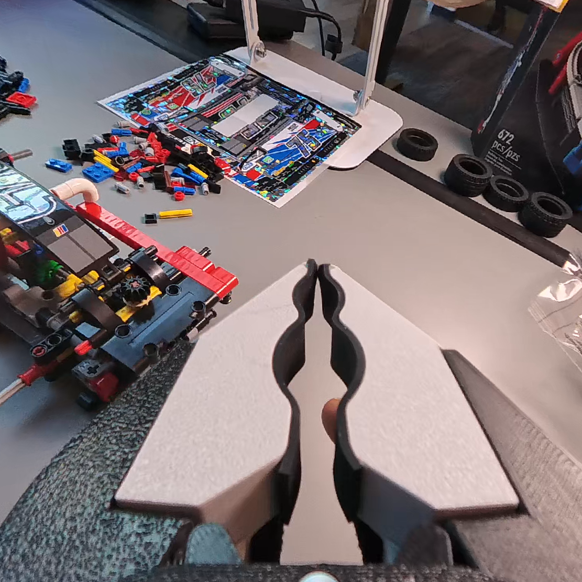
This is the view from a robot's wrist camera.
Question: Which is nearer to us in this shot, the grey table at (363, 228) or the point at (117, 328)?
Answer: The point at (117, 328)

